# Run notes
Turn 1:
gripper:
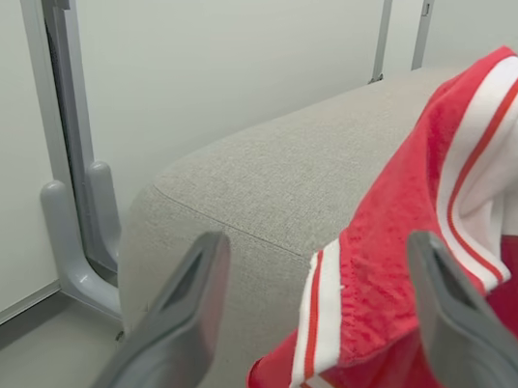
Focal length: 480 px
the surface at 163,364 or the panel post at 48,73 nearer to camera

surface at 163,364

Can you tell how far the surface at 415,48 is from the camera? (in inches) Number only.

57.2

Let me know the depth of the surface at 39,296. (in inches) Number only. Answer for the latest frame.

30.3

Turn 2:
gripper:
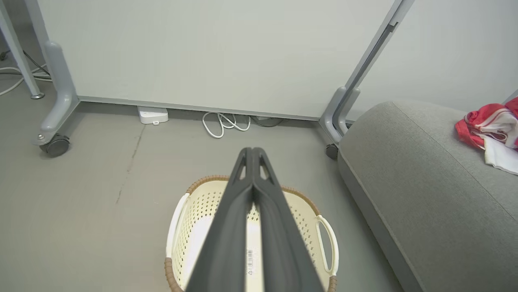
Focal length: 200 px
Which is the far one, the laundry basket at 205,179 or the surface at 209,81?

surface at 209,81

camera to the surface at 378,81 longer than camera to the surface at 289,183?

Yes.

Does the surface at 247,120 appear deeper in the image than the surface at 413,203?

Yes.

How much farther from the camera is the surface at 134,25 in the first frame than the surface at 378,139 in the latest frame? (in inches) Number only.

8.5

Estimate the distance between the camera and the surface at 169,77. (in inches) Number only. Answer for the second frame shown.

24.8

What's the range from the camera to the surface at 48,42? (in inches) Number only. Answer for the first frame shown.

26.0

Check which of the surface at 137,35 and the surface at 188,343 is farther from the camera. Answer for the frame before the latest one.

surface at 137,35

